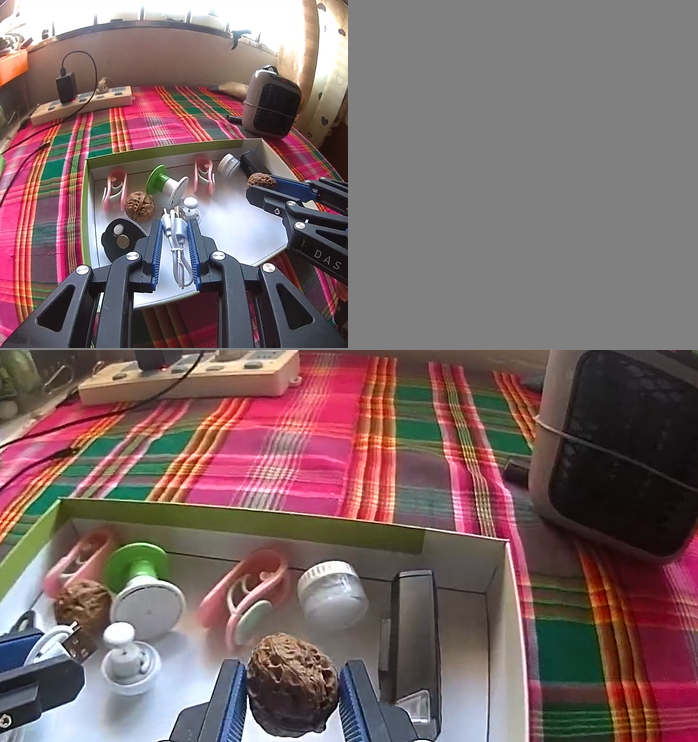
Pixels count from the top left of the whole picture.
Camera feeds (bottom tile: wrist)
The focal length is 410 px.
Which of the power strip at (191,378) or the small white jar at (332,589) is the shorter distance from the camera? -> the small white jar
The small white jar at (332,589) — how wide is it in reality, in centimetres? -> 2.7 centimetres
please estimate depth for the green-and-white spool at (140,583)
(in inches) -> 6.4 inches
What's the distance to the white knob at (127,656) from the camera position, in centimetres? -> 15.4 centimetres
